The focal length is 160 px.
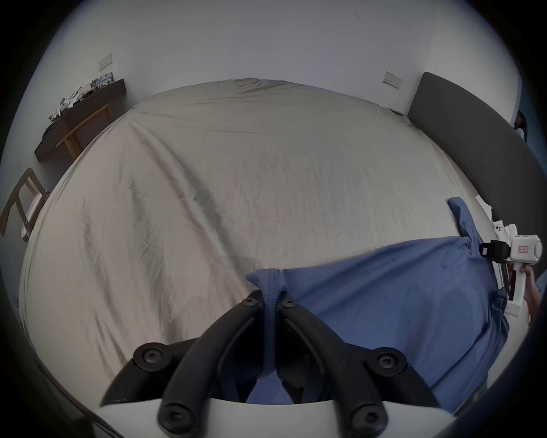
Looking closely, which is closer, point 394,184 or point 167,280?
point 167,280

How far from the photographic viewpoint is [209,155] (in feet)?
0.81

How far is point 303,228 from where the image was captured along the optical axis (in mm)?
179

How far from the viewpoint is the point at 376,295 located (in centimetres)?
13.9

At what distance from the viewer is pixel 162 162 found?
23.1cm

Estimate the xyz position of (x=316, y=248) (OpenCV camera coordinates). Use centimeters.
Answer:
(4.5, 3.0, 16.6)

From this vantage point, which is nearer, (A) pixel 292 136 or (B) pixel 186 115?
(A) pixel 292 136

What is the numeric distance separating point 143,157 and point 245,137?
215 mm

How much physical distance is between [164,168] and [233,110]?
0.29 metres

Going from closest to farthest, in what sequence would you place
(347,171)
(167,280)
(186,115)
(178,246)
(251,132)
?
(167,280) → (178,246) → (347,171) → (251,132) → (186,115)

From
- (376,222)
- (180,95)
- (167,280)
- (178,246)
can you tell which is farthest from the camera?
(180,95)

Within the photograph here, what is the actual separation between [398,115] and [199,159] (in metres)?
1.41

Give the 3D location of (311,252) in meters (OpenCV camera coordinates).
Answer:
(0.039, 0.034, 0.163)

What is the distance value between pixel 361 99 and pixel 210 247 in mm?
1275

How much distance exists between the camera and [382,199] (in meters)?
0.22

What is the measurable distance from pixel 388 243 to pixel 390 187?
0.429 ft

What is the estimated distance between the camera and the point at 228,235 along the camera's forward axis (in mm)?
165

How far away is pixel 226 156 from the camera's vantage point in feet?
0.81

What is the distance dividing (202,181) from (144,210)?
0.09m

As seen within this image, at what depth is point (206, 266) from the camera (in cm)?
14.4

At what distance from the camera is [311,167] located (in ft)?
0.81

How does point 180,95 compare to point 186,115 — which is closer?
point 186,115

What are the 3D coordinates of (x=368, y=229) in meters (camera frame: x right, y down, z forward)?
(0.121, 0.012, 0.186)
